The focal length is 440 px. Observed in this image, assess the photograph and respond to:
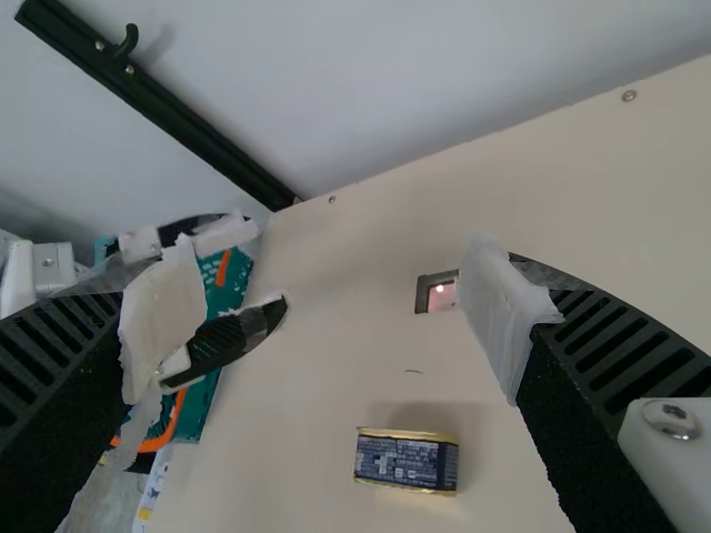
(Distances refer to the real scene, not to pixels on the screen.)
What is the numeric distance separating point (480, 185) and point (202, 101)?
460 millimetres

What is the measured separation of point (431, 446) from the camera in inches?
15.06

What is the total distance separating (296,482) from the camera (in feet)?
1.72

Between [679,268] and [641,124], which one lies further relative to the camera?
[641,124]

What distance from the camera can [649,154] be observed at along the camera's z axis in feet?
1.41

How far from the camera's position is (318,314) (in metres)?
0.64

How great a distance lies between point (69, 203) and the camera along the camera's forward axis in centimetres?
108.4

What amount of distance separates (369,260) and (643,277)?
0.34 m

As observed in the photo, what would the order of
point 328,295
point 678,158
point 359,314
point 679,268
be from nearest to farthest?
point 679,268 < point 678,158 < point 359,314 < point 328,295

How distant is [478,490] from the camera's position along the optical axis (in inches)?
15.46

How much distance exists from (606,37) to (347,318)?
1.495 feet

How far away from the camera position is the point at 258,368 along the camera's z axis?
669mm

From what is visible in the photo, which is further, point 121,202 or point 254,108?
point 121,202

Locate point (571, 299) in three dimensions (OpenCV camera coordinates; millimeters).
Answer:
(44, 7, 89)

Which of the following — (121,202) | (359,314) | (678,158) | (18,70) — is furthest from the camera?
(121,202)

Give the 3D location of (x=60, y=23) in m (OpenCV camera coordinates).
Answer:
(-0.403, -0.330, 0.589)

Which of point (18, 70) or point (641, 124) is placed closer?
point (641, 124)

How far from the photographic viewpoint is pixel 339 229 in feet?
2.28

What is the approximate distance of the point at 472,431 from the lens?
420mm

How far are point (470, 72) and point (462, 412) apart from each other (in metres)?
0.42

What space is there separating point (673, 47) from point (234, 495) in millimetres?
761

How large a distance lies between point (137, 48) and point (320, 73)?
0.899 ft

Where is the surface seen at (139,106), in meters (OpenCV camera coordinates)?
(-0.343, -0.252, 0.683)
